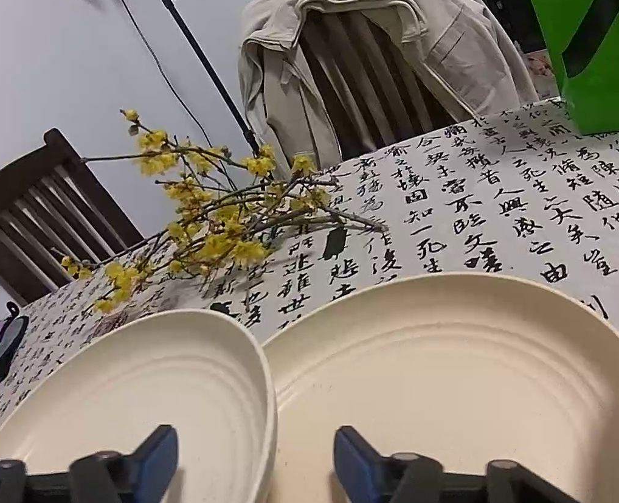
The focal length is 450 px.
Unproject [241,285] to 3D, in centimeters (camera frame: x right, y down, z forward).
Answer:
(-5.4, 2.7, 35.4)

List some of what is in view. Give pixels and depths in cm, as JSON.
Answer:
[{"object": "table", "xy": [528, 230], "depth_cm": 25.9}, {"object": "chair", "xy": [42, 218], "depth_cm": 86.3}]

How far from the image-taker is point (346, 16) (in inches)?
37.51

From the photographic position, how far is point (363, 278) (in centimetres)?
29.1

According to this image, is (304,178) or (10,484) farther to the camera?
(304,178)

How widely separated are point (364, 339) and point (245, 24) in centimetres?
95.5

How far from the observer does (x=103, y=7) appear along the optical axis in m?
1.40

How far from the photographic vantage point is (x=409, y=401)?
0.19 m

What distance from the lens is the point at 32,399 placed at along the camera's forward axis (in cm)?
22.2

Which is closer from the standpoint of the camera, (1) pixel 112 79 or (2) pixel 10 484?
(2) pixel 10 484

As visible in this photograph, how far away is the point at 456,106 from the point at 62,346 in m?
0.90

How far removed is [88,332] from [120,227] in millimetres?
706

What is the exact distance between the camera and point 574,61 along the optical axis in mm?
300

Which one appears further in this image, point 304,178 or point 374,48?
point 374,48

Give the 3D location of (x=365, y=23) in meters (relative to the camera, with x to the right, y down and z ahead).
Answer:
(0.141, -0.530, 0.948)

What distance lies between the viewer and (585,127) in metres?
0.32

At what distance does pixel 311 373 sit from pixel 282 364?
0.050 feet

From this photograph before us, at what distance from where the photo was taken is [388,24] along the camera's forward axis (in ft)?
3.01
